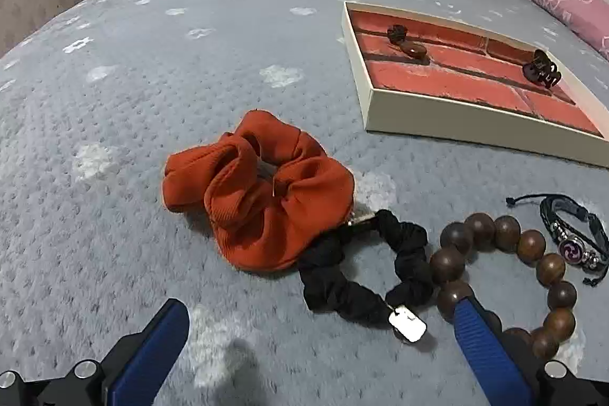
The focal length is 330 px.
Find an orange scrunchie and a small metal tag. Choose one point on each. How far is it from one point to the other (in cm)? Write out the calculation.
Orange scrunchie: pixel (262, 223), depth ~ 14.9 cm
Small metal tag: pixel (406, 323), depth ~ 12.7 cm
Offset in the image plane ~ 7.4 cm
Depth offset = 14.9 - 12.7 = 2.2 cm
Distance = sqrt(offset in the image plane**2 + depth offset**2) = sqrt(7.4**2 + 2.2**2) = 7.7 cm
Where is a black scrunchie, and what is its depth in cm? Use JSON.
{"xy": [329, 289], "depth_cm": 13.6}
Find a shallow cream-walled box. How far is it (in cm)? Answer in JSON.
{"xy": [388, 110], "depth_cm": 21.6}
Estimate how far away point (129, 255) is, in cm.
14.9
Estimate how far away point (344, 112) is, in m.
0.25
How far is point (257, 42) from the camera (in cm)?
32.6
